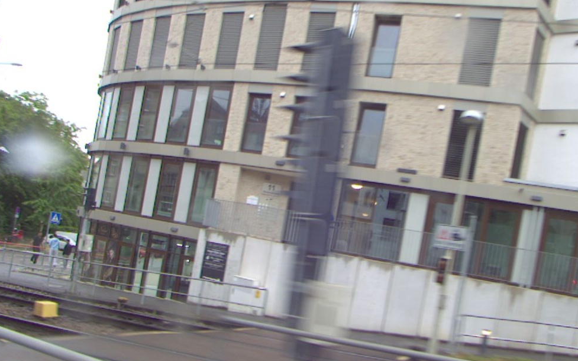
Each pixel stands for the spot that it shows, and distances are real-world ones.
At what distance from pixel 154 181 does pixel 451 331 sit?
43.5ft

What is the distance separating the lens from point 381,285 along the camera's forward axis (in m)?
16.3

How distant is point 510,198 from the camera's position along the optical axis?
57.7ft

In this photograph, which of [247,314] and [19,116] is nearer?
[247,314]

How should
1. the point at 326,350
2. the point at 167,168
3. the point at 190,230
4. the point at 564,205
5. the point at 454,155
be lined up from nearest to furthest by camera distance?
1. the point at 326,350
2. the point at 564,205
3. the point at 454,155
4. the point at 190,230
5. the point at 167,168

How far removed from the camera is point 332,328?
4.71 meters

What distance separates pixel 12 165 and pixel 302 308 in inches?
1996

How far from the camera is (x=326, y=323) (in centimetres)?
463

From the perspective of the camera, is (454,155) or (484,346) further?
(454,155)

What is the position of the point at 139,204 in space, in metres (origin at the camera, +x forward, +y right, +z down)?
(24.00, -6.05, 0.98)

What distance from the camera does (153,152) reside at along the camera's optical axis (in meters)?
23.5

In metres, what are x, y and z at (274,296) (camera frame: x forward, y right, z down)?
(17.74, -0.44, 3.45)

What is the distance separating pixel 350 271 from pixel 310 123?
12.2 meters

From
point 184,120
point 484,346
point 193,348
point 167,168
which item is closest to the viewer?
point 193,348

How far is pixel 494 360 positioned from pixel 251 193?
11390mm

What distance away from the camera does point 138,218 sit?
23.6m

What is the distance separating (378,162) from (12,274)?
14929 mm

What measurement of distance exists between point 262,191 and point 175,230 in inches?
143

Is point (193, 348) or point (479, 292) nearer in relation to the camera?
point (193, 348)

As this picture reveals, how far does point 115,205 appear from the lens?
2472 cm

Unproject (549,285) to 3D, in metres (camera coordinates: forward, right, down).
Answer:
(14.91, 6.87, 2.64)

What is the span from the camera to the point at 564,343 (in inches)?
573

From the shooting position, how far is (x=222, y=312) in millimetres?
18074
